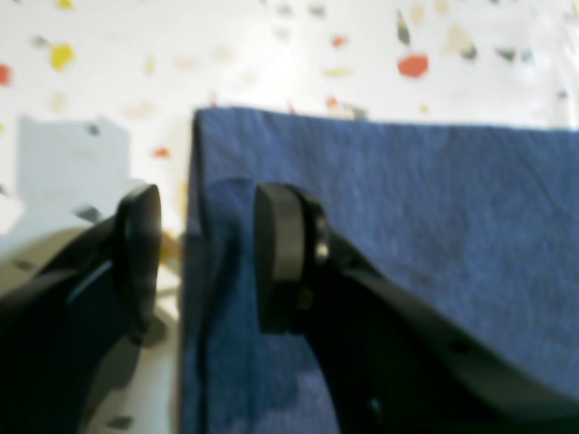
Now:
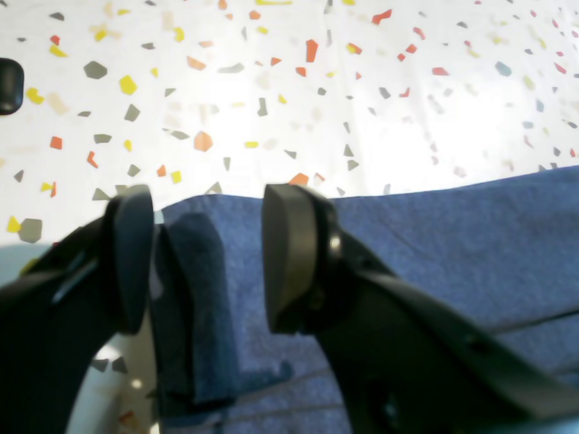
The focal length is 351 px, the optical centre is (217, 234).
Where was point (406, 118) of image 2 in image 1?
out of view
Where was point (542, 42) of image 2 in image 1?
out of view
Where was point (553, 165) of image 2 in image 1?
out of view
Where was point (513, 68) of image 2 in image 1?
out of view
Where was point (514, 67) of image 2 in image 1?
out of view
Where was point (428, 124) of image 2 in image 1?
out of view
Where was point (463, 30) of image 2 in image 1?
out of view
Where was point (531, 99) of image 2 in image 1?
out of view
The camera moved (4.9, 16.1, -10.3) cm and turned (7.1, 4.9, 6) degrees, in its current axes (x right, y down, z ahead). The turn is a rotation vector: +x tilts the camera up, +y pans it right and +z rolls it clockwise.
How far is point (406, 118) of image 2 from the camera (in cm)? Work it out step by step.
In image 1: out of view, so can't triangulate
Estimated depth ~ 24.4 cm
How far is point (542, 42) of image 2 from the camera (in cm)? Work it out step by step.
In image 1: out of view, so can't triangulate
Estimated depth ~ 28.2 cm
